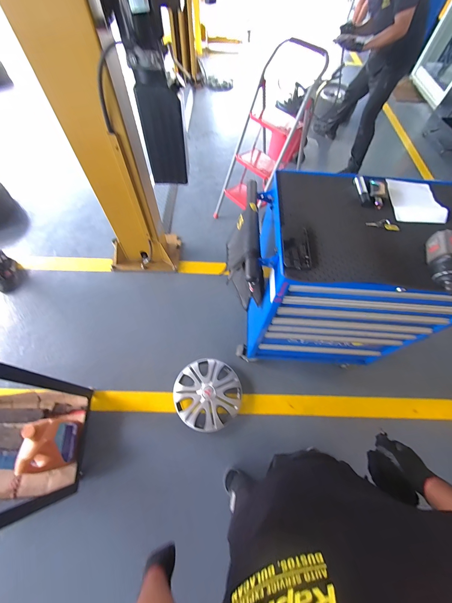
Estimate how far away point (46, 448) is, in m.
1.027
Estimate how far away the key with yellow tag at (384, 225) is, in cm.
74.1
